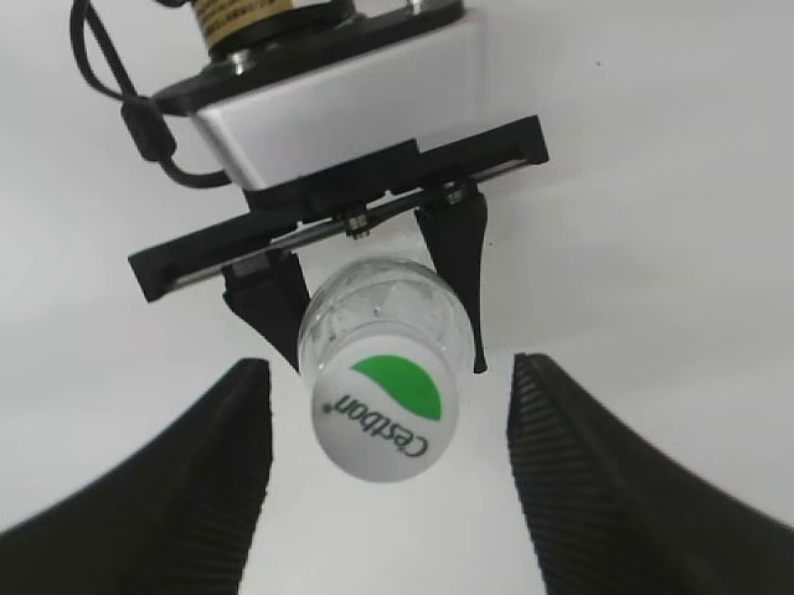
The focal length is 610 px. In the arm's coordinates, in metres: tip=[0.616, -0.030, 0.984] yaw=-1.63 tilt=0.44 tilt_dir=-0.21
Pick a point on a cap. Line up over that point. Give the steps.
Cap: at (385, 415)
Where the gripper would land: (390, 393)
Gap right in the picture ≈ -0.001 m
Gap up in the picture ≈ -0.005 m
Picture right, in the arm's axes = (cos(yaw), sin(yaw)) = (cos(-1.63), sin(-1.63)) = (-0.059, -0.998)
Picture up, in the arm's axes = (-sin(yaw), cos(yaw)) = (0.998, -0.059)
Move = gap right × picture right + gap up × picture up = -0.001 × (-0.059, -0.998) + (-0.005) × (0.998, -0.059) = (-0.005, 0.001) m
New position = tip + move = (0.616, -0.030) + (-0.005, 0.001) = (0.611, -0.029) m
Length of the move = √((-0.005)² + 0.001²) = 0.005 m
Lined up to begin with (within 0.02 m)? 0.005 < 0.02, so yes
